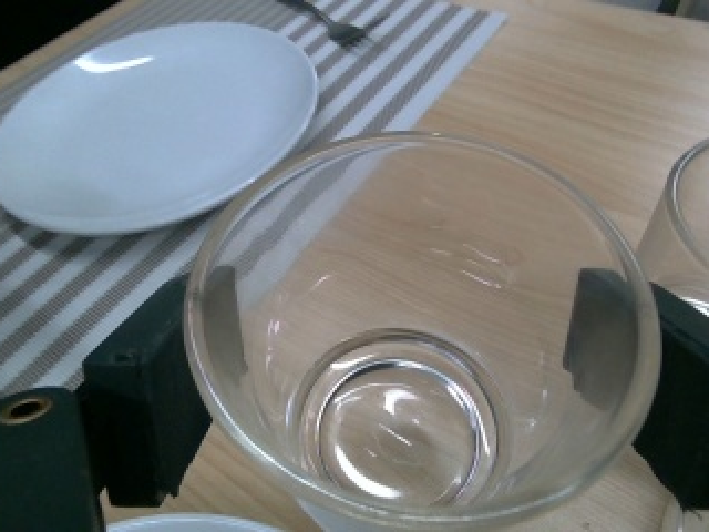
Measured from the camera, is the surface at x=464, y=364 farther than the fork at x=344, y=32?
Options: Yes | No
No

Depth estimate for the surface at x=127, y=118, please.
Options: 0.319 m | 0.120 m | 0.519 m | 0.196 m
0.319 m

Which one is closer up, the surface at x=147, y=267 or the surface at x=105, y=76?
Options: the surface at x=147, y=267 | the surface at x=105, y=76
the surface at x=147, y=267

For this image, determine the depth of the surface at x=116, y=220.
Options: 0.567 m | 0.245 m | 0.372 m
0.245 m

the depth at the surface at x=528, y=45?
Options: 0.206 m | 0.327 m
0.327 m

Looking at this photo, what's the depth of the surface at x=495, y=45?
Options: 0.212 m | 0.518 m | 0.331 m | 0.135 m
0.331 m

